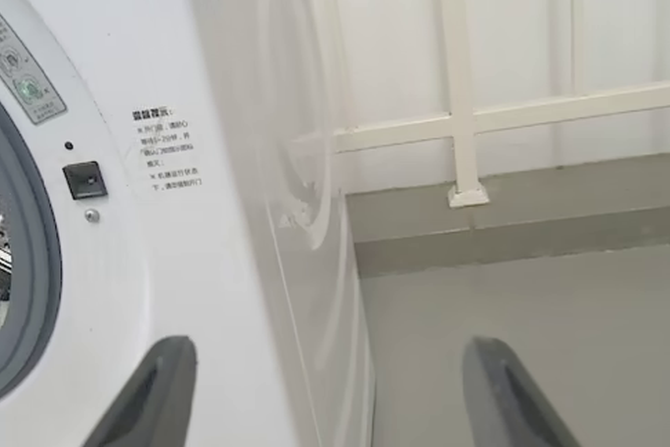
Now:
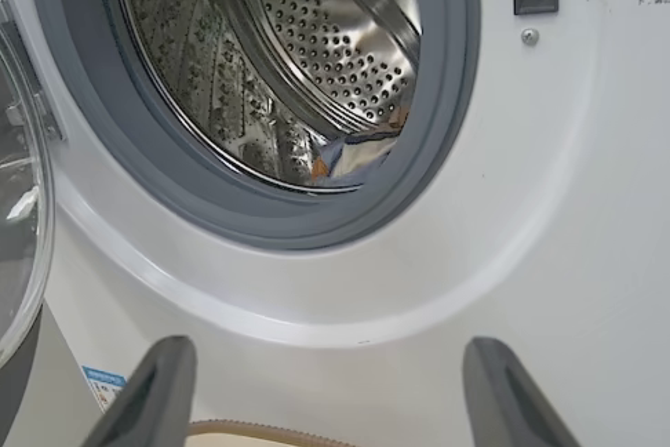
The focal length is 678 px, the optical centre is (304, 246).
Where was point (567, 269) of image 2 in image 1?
hidden
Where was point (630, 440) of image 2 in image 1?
out of view
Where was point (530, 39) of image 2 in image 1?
[92, 217]
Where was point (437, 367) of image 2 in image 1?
out of view
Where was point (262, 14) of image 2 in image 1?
out of view
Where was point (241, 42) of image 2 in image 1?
out of view
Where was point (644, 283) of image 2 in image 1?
[229, 402]
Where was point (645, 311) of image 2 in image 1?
[238, 424]
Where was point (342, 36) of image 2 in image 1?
hidden
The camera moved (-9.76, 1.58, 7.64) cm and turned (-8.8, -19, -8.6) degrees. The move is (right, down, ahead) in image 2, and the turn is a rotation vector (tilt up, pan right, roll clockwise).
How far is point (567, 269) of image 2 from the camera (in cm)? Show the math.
In image 1: hidden, so can't triangulate
Depth by eye ≈ 39.1 cm
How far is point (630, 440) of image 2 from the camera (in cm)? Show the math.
In image 1: out of view, so can't triangulate
Depth by eye ≈ 43.6 cm
